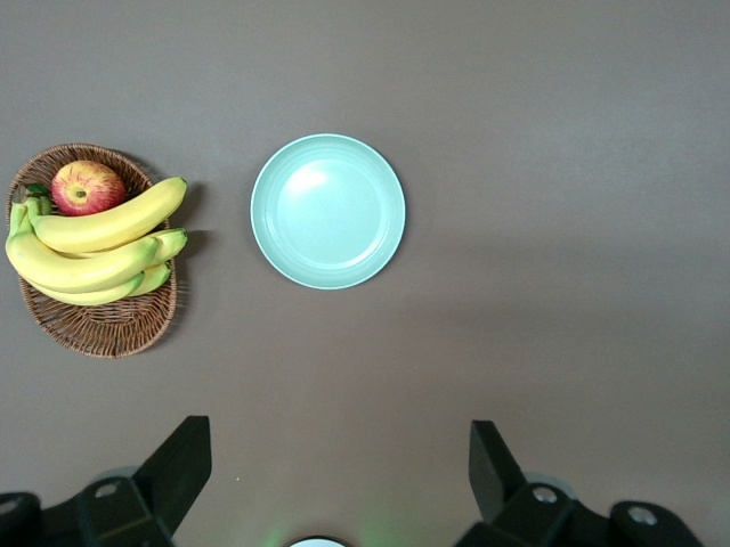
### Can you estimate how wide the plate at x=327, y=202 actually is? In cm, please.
I'd estimate 19.6 centimeters.

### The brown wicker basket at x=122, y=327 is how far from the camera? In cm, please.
I'd say 61.0 centimeters.

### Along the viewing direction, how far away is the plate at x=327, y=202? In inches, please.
It's roughly 22.9 inches from the lens.

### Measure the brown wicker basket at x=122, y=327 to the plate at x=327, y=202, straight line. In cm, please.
About 33.5 centimeters apart.

